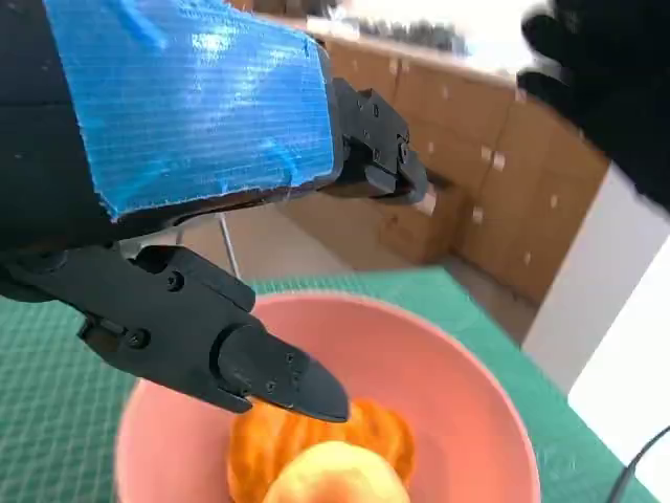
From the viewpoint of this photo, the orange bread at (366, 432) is 0.24 m away.
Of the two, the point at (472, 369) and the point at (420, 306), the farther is the point at (420, 306).
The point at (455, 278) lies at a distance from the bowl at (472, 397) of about 1.63 m.
